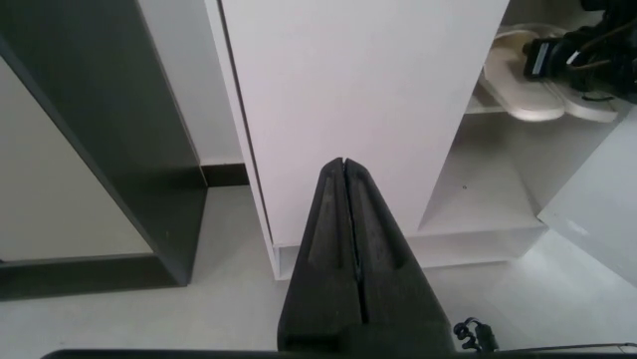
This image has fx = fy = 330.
I want to know how far the surface at <489, 139> is from the camera. (in cm)
Answer:
41.1 centimetres
How far off is the surface at <154, 337> from the surface at <56, 94> (cm)?
Answer:
27.1 centimetres
Which one's nearer, the surface at <154, 337> or the surface at <56, 94>?
Answer:
the surface at <56, 94>
How far from the camera would you say the surface at <606, 133> is (cm)?
Answer:
25.8 centimetres
i need the depth for the surface at <224, 261>
(in cm)
Answer:
40.9 centimetres
Which is nearer in depth, the surface at <593, 235> or the surface at <399, 24>?
Answer:
the surface at <399, 24>
